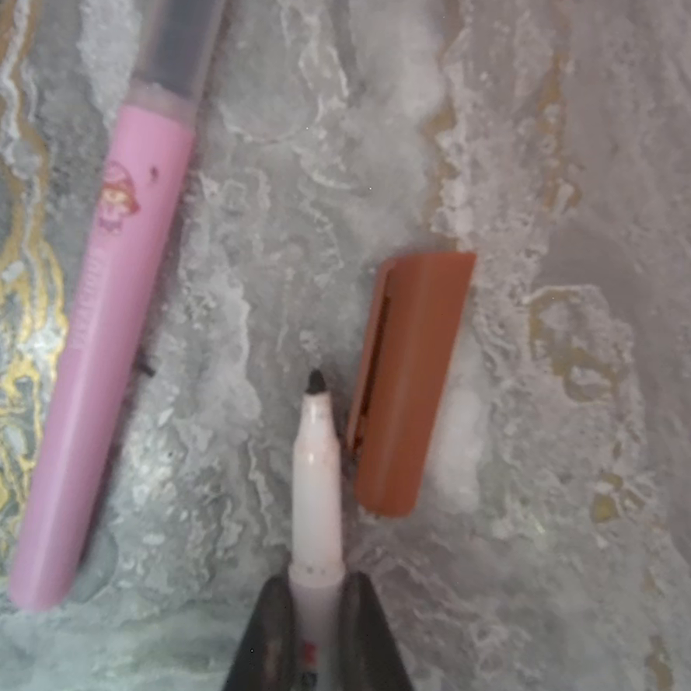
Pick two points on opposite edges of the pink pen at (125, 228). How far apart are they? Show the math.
Actual size: about 1.2 cm
Endpoints: (93, 220), (170, 239)
Size in pixels = sqrt((170 - 93)^2 + (239 - 220)^2) = 79 px
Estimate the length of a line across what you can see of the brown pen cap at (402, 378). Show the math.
Actual size: about 1.4 cm
Endpoints: (359, 368), (444, 389)
Size in pixels = sqrt((444 - 359)^2 + (389 - 368)^2) = 88 px
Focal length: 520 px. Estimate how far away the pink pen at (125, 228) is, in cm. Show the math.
Distance from the camera = focal length * actual size / size in pixels = 520 * 1.2 / 79 = 7.9 cm
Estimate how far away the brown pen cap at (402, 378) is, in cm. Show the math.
Distance from the camera = focal length * actual size / size in pixels = 520 * 1.4 / 88 = 8.3 cm
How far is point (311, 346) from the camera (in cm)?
9.4
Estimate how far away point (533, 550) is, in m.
0.098
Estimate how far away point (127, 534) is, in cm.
9.7
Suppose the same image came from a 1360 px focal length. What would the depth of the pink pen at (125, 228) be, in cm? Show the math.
Distance from the camera = focal length * actual size / size in pixels = 1360 * 1.2 / 79 = 20.7 cm
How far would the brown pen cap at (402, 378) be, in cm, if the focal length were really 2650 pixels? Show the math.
Distance from the camera = focal length * actual size / size in pixels = 2650 * 1.4 / 88 = 42.2 cm
